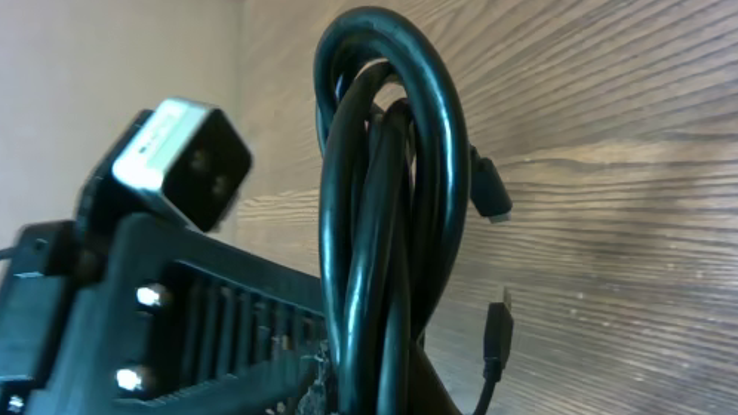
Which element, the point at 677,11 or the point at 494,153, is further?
the point at 494,153

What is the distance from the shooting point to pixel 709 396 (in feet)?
0.68

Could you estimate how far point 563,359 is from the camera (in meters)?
0.27

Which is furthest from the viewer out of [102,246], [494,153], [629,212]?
[494,153]

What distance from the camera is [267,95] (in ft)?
2.47

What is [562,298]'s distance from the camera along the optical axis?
275mm

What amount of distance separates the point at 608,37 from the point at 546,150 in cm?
7.1

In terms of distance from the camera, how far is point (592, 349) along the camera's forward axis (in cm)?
25.8

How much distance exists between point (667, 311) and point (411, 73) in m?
0.20

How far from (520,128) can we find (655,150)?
90 millimetres

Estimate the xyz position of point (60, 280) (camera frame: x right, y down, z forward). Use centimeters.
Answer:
(-8.4, 2.0, 13.5)

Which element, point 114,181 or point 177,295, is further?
point 114,181

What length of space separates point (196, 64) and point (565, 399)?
80.2 cm

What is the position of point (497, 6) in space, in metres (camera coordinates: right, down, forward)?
(0.089, -0.139, 0.323)

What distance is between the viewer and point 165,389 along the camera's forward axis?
0.13 meters

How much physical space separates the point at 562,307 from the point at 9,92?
0.80 metres

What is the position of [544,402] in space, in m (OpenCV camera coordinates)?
(0.104, 0.115, 0.284)

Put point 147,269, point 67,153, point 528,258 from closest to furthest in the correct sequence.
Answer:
point 147,269 → point 528,258 → point 67,153

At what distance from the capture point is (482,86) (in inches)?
13.19

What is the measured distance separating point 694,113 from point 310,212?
0.44 m

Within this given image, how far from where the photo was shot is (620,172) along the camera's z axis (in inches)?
9.61

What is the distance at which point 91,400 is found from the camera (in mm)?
115

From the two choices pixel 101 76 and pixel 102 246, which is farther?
pixel 101 76
